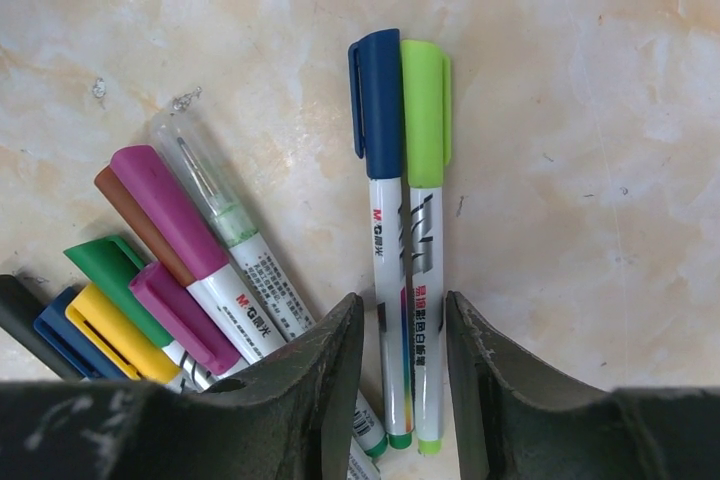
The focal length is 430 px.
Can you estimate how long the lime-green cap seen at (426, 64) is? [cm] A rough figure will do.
4 centimetres.
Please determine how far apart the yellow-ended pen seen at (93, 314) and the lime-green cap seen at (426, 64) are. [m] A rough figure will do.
0.13 metres
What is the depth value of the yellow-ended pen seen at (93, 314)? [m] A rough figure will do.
Estimated at 0.14 metres.
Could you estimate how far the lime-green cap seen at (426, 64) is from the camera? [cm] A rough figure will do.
12 centimetres or so.
